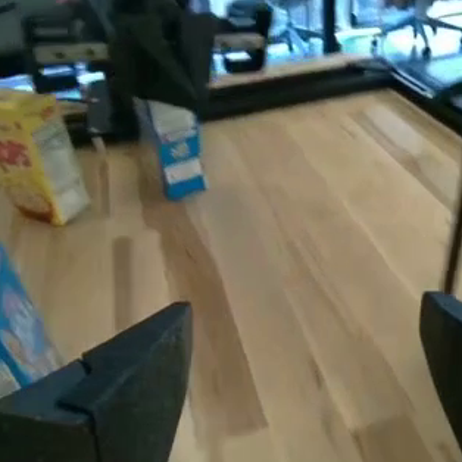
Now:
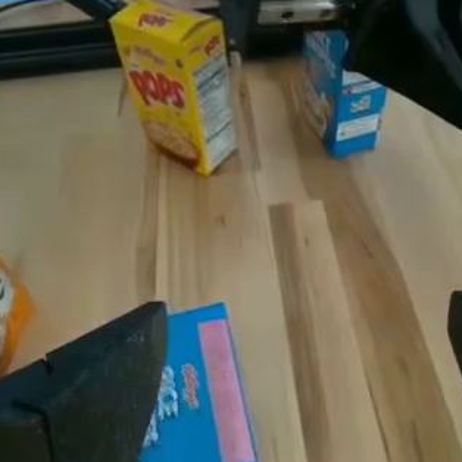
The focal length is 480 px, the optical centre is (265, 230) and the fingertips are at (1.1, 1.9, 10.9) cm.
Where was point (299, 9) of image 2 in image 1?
[68, 51]
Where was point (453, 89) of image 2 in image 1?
[175, 83]
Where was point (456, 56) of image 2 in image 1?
[176, 63]
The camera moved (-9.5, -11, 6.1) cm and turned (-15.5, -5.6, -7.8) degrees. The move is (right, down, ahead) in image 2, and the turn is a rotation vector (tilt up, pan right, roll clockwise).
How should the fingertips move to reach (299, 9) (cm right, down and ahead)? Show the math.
Same point in image 1: (68, 51)
Lens distortion: small
Corrected for the turn = (68, 51) rotated by (15.5, 5.6, 7.8) degrees = (133, -135)
Shift in x = 133 − 299 = -166 px
Pixels from centre = 133 − 265 = -132 px
Depth = (focal length × move right − pixels from centre × move ahead) ÷ shift = (480 × (-9.5) − (-132) × 6.1) ÷ (-166) = (-4560 − (-805.2)) ÷ (-166) = -3754.8 ÷ (-166) = 22.6 cm
Right of the camera = (x − centre x) × depth ÷ focal length = (299 − 265) × 22.6 ÷ 480 = 1.6 cm
Down from the camera = (y − centre y) × depth ÷ focal length = (9 − 230) × 22.6 ÷ 480 = -10.4 cm
Offset = (right, down, depth) − fingertips = (1.6, -10.4, 22.6) − (1.1, 1.9, 10.9) = (0.5, -12.3, 11.7) cm
Is that point where the fingertips would close? no
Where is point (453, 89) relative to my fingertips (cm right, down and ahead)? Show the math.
Same point in image 1: (175, 83)
Lens distortion: small
Corrected for the turn = (175, 83) rotated by (15.5, 5.6, 7.8) degrees = (247, -82)
Shift in x = 247 − 453 = -206 px
Pixels from centre = 247 − 265 = -18 px
Depth = (focal length × move right − pixels from centre × move ahead) ÷ shift = (480 × (-9.5) − (-18) × 6.1) ÷ (-206) = (-4560 − (-109.8)) ÷ (-206) = -4450.2 ÷ (-206) = 21.6 cm
Right of the camera = (x − centre x) × depth ÷ focal length = (453 − 265) × 21.6 ÷ 480 = 8.5 cm
Down from the camera = (y − centre y) × depth ÷ focal length = (89 − 230) × 21.6 ÷ 480 = -6.3 cm
Offset = (right, down, depth) − fingertips = (8.5, -6.3, 21.6) − (1.1, 1.9, 10.9) = (7.4, -8.2, 10.7) cm
Is that point where the fingertips would close? no
